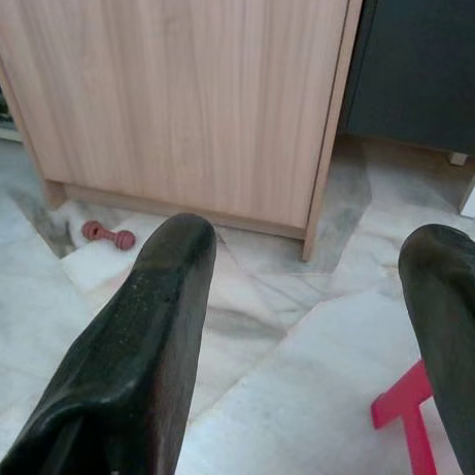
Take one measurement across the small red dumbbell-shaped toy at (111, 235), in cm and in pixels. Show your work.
Actual size ≈ 11.2 cm
Endpoints: (82, 227), (134, 243)
Size in pixels = √((134 - 82)² + (243 - 227)²) = 54 px
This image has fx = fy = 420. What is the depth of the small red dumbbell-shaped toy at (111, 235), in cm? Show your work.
Distance from the camera = focal length × actual size / size in pixels = 420 × 11.2 / 54 = 87.1 cm
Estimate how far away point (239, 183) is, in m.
0.76
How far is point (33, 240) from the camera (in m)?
0.83
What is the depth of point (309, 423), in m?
0.62
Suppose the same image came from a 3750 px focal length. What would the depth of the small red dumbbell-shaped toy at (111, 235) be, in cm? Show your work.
Distance from the camera = focal length × actual size / size in pixels = 3750 × 11.2 / 54 = 777.8 cm
